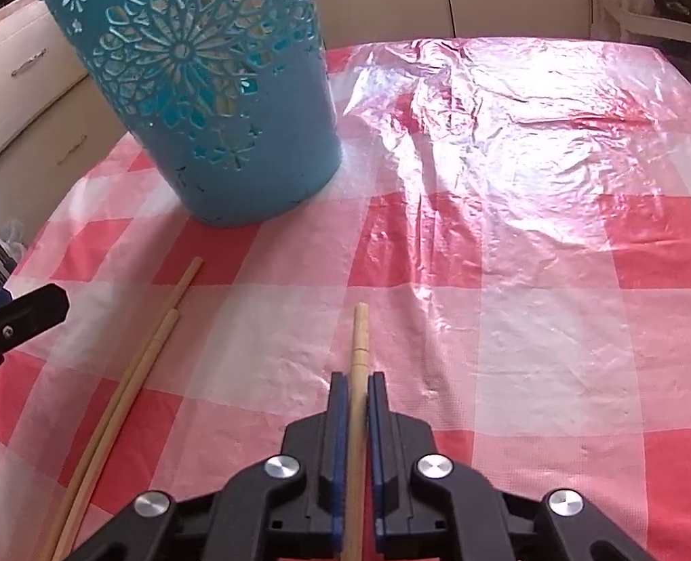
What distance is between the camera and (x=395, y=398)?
0.437 ft

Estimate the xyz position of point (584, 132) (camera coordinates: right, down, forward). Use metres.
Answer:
(0.134, -0.084, 0.196)

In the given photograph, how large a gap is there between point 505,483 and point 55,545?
0.177 meters

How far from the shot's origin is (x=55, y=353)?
0.627 ft

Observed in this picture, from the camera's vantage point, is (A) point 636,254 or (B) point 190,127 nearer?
(A) point 636,254

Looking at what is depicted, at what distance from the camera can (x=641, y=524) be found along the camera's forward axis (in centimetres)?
8.0

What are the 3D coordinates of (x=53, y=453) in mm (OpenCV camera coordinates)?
(-138, 80, 147)

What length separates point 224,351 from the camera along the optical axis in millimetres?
163

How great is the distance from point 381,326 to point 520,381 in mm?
55

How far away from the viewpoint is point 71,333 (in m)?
0.198

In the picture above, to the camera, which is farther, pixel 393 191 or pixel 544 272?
pixel 393 191

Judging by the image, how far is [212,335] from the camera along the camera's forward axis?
171 mm

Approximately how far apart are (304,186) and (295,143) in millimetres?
25

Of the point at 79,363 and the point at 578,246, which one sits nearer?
the point at 578,246

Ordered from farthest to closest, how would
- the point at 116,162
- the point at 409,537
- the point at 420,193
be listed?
1. the point at 116,162
2. the point at 420,193
3. the point at 409,537

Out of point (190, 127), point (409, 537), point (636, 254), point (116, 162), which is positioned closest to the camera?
point (409, 537)

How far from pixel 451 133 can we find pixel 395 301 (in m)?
0.120

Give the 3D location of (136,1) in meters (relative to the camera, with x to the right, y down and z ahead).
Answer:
(-0.079, -0.104, 0.115)

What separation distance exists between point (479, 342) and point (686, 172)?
6.06 inches

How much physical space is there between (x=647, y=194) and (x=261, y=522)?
202 millimetres

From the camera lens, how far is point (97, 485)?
0.133 m

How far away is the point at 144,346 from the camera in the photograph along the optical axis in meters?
0.174

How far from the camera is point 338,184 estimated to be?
218 mm
